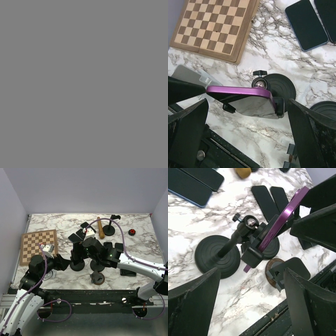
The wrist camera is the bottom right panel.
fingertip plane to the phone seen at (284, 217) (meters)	0.030
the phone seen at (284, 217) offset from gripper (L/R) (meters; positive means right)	+0.032
